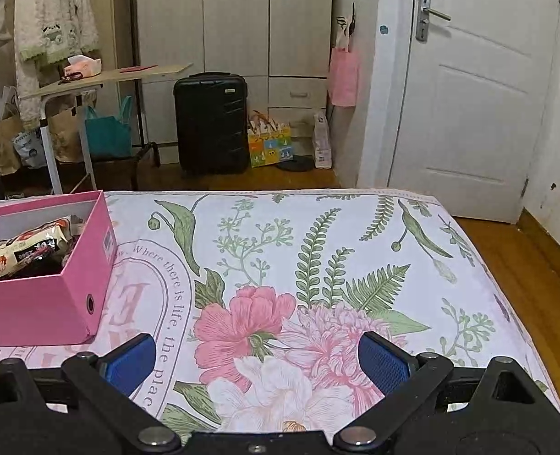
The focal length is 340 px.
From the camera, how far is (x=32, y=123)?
1.256 meters

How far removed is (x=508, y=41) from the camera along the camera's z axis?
111.3cm

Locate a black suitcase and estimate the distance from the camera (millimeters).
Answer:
(211, 121), 1661 millimeters

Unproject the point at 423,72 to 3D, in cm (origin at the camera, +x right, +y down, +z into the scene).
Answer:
(60.3, -65.9, 124.1)

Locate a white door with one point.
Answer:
(481, 94)

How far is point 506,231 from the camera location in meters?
1.551

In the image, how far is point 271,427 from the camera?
28.2 centimetres

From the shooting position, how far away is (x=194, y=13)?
152.3 cm

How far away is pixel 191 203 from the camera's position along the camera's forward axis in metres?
0.655

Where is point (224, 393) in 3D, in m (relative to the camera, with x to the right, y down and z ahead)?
(-0.054, 0.165, 0.311)

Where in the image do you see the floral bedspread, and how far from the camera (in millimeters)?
(306, 262), 500 millimeters

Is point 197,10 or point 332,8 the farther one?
point 332,8

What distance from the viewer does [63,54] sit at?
1.256 metres

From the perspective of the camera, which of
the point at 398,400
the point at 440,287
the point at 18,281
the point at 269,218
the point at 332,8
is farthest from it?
the point at 332,8

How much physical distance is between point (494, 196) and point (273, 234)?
150.4cm

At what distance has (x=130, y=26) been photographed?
58.06 inches

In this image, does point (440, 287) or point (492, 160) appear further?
point (492, 160)

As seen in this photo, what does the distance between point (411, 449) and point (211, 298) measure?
1.307 ft

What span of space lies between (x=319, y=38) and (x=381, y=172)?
2.893 ft

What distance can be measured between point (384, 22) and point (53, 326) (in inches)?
55.93
